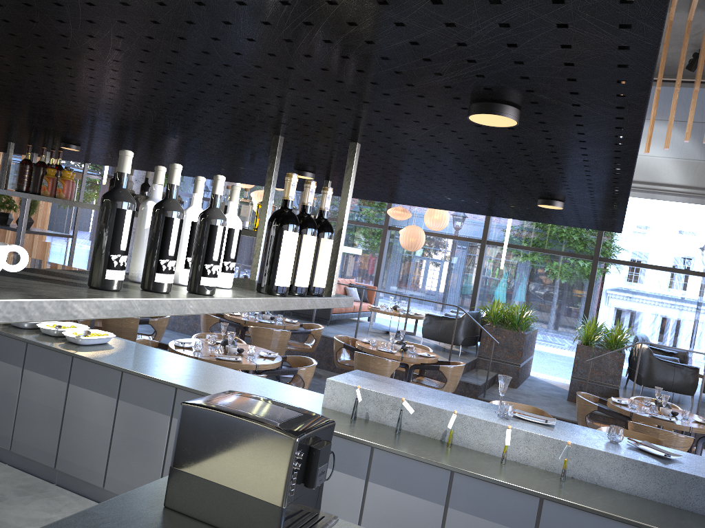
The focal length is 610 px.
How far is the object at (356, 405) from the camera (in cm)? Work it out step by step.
Endpoints: (360, 386), (353, 420)
Real span ≈ 21.0 cm
Span in pixels = √((360 − 353)² + (420 − 386)²) = 35 px
Depth = focal length × real span ÷ span in pixels = 610 × 21.0 ÷ 35 = 366.0 cm
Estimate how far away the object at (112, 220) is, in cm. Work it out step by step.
Endpoints: (126, 149), (104, 290)
Real span ≈ 31.0 cm
Span in pixels = √((126 − 104)² + (290 − 149)²) = 143 px
Depth = focal length × real span ÷ span in pixels = 610 × 31.0 ÷ 143 = 132.2 cm
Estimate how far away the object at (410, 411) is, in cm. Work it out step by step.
Endpoints: (405, 399), (397, 434)
Real span ≈ 21.1 cm
Span in pixels = √((405 − 397)² + (434 − 399)²) = 36 px
Depth = focal length × real span ÷ span in pixels = 610 × 21.1 ÷ 36 = 357.5 cm
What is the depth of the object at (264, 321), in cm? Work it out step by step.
Endpoints: (255, 321), (275, 321)
Real span ≈ 27.9 cm
Span in pixels = 275 − 255 = 20 px
Depth = focal length × real span ÷ span in pixels = 610 × 27.9 ÷ 20 = 851.0 cm
